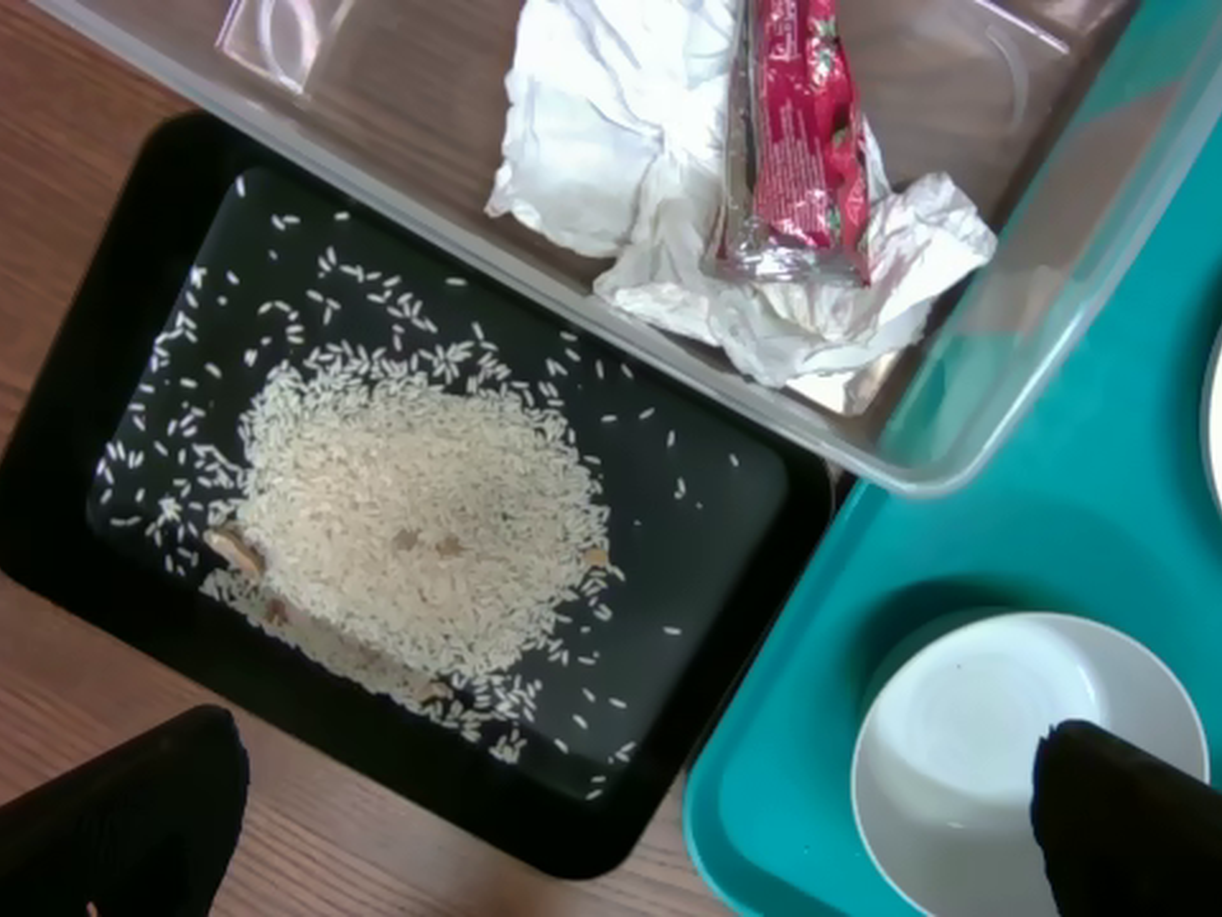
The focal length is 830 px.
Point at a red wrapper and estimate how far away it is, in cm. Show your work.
Position in the image: (790, 233)
Endpoints: (729, 142), (864, 142)
Size in the image = 864 - 729 = 135 px
True size ≈ 4.3 cm
Depth = focal length × true size / size in the image = 830 × 4.3 / 135 = 26.4 cm
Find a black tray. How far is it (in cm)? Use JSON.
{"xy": [57, 546], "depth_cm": 32.7}
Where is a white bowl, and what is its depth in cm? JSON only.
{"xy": [1029, 671], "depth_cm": 32.2}
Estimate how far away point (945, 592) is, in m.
0.32
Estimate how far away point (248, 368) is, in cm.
32.4
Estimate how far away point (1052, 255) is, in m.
0.23
